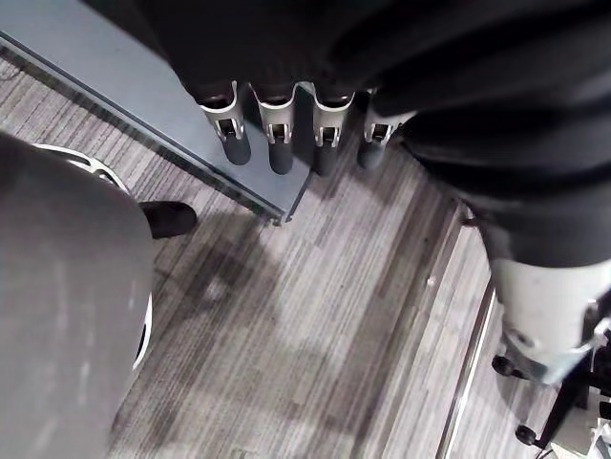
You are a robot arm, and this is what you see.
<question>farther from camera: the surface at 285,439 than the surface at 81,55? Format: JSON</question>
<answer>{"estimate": true}</answer>
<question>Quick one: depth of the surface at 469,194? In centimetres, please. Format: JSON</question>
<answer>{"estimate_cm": 7.7}</answer>
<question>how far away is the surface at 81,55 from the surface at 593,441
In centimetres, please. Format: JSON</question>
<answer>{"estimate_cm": 160.2}</answer>
